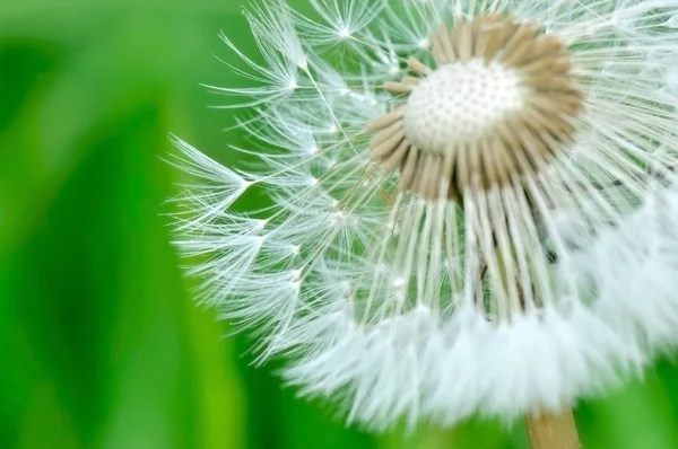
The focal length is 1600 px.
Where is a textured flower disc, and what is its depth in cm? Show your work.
Pixel: (478, 107)
Endpoints: (385, 170), (566, 51)
Size in the image = √((566 − 385)² + (170 − 51)²) = 217 px
Actual size ≈ 1.5 cm
Depth = focal length × actual size ÷ size in the image = 1600 × 1.5 ÷ 217 = 11.1 cm
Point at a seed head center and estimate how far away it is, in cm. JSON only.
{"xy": [460, 103], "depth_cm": 11.0}
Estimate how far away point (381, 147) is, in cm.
11.5
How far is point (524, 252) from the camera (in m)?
0.112
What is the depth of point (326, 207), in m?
0.126
